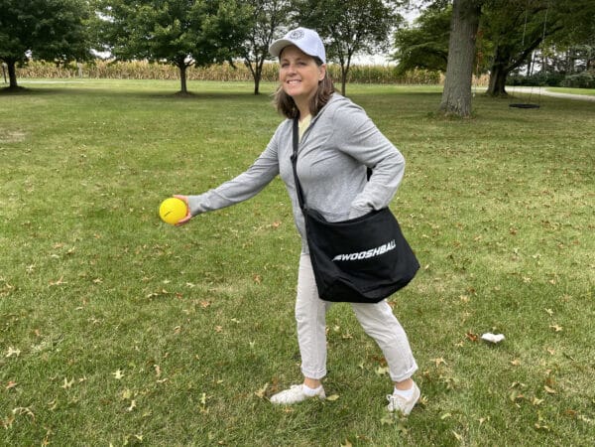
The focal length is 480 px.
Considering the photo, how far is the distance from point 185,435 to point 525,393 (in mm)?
2335

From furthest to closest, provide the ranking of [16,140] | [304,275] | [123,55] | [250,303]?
1. [123,55]
2. [16,140]
3. [250,303]
4. [304,275]

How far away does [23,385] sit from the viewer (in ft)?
11.2

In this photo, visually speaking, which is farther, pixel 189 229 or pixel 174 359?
pixel 189 229

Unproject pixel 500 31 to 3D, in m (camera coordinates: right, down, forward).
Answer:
(12.41, -11.74, 29.50)

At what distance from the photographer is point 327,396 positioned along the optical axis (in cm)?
335

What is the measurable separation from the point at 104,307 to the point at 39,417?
151 cm

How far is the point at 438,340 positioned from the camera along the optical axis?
4066 millimetres

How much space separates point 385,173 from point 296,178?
1.61 feet

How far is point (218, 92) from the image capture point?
33094mm

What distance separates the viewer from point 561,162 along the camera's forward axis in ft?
36.5

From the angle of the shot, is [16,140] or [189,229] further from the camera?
[16,140]

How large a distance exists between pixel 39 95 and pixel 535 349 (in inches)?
1084

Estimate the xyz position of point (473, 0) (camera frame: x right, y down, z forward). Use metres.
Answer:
(5.75, -7.27, 15.76)

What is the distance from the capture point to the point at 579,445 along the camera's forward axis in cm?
294

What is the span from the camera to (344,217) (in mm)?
2531

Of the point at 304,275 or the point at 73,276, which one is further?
the point at 73,276

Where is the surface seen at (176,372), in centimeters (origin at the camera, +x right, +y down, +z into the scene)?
(-91, 111, 360)

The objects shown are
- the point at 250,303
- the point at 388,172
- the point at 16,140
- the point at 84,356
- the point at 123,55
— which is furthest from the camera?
the point at 123,55

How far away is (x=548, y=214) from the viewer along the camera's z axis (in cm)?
751

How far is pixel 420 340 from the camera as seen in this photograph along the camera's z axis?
407cm

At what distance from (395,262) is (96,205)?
6377 mm

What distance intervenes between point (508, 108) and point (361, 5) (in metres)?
9.31
